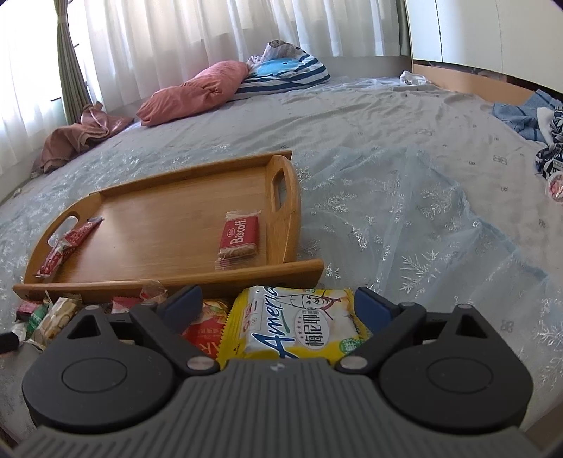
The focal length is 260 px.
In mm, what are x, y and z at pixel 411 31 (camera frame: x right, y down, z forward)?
(782, -1131, 1083)

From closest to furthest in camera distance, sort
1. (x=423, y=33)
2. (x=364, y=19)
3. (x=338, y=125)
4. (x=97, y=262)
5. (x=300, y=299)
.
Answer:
(x=300, y=299)
(x=97, y=262)
(x=338, y=125)
(x=423, y=33)
(x=364, y=19)

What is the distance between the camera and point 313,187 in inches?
12.23

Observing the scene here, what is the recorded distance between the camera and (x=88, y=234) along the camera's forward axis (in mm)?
305

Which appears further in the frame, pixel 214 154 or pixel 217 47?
pixel 217 47

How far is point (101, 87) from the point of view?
1371mm

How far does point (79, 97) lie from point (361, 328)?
2.030 metres

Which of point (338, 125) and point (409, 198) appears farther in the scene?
point (338, 125)

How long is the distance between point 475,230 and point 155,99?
1273 mm

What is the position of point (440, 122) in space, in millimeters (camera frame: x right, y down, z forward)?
(377, -235, 495)

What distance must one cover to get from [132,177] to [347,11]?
160.8 cm

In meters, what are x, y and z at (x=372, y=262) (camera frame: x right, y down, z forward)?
(0.072, 0.030, 0.192)

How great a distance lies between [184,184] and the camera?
0.378 m

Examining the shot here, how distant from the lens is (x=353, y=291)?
0.562 ft

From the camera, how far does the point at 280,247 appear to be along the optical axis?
207 mm

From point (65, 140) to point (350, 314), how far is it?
1505 millimetres

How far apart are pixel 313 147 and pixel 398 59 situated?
152.4cm

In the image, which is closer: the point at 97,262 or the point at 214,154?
the point at 97,262

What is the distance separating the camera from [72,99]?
1.219 meters

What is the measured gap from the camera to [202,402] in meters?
0.043

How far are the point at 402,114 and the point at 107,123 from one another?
1.563 m

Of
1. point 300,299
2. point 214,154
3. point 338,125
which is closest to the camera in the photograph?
point 300,299

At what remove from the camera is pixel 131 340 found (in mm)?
76
